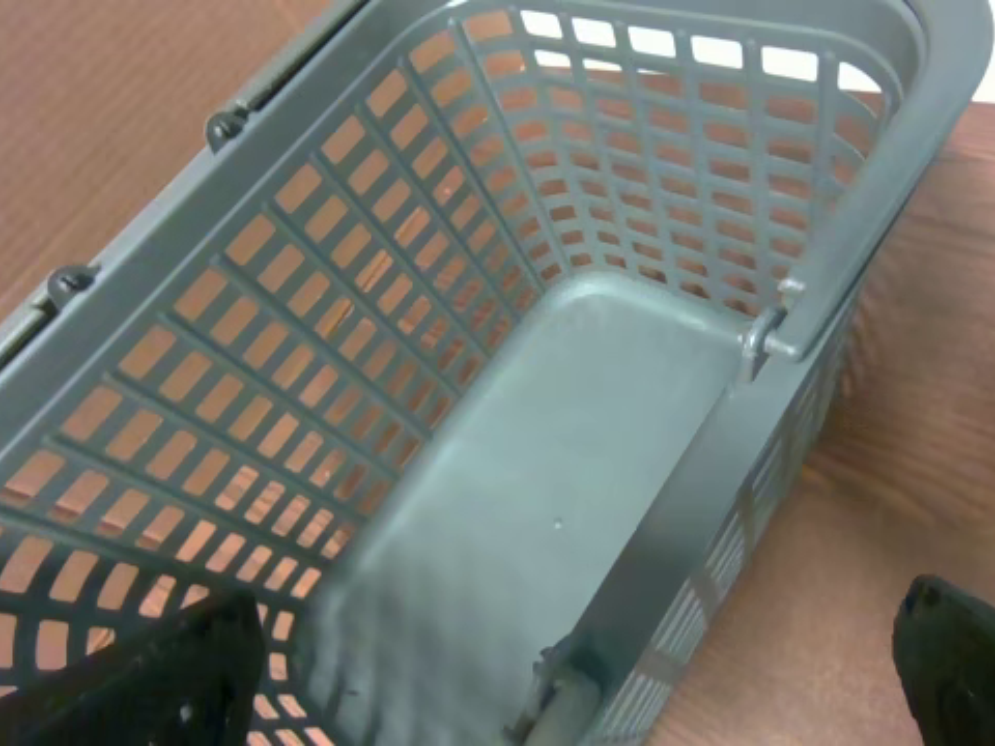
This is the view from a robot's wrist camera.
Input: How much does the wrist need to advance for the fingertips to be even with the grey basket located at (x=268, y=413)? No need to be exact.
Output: 26 cm.
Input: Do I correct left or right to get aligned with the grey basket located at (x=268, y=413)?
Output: Left.
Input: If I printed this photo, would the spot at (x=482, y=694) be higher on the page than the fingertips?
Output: No.
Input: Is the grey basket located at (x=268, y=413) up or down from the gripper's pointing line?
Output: Down.
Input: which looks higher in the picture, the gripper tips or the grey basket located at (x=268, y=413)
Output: The grey basket located at (x=268, y=413).
